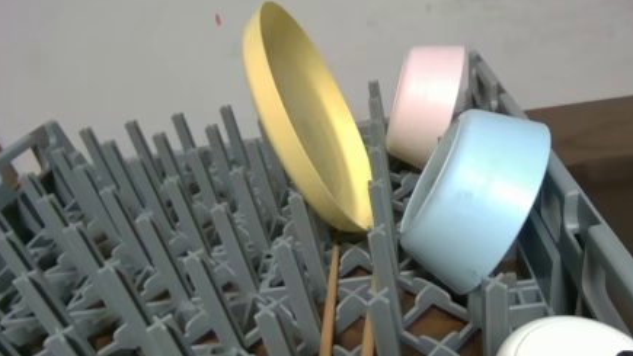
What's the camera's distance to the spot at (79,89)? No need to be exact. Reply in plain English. Around 64 centimeters.
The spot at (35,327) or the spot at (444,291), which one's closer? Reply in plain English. It looks like the spot at (444,291) is nearer.
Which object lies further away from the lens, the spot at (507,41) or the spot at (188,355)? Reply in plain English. The spot at (507,41), by depth.
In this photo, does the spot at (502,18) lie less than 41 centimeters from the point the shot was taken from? no
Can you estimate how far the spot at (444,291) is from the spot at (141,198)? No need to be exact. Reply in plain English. Straight line: 35 centimeters.
